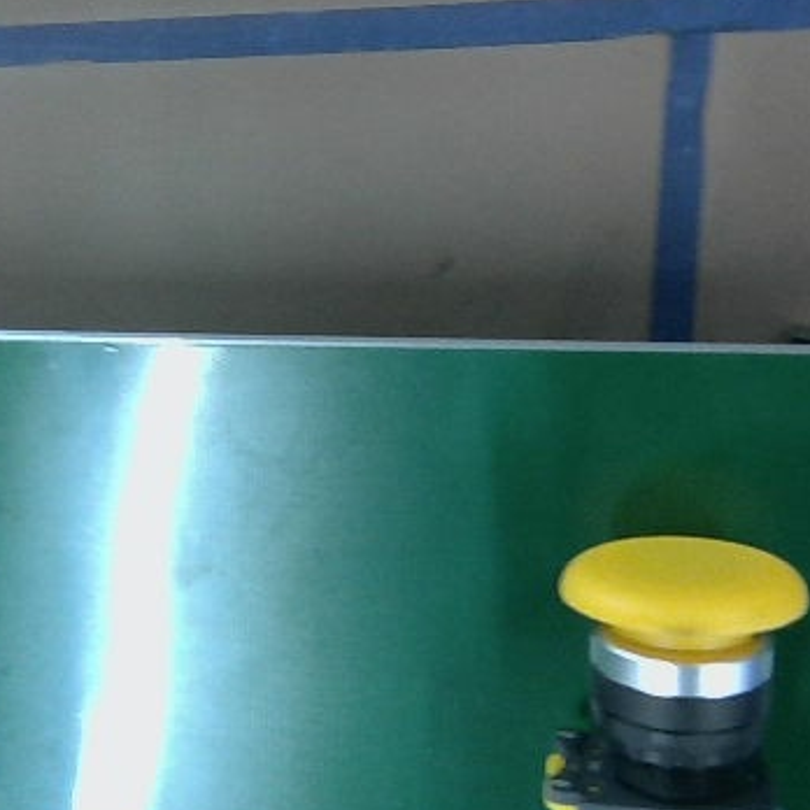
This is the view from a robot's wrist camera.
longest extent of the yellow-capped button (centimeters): 4
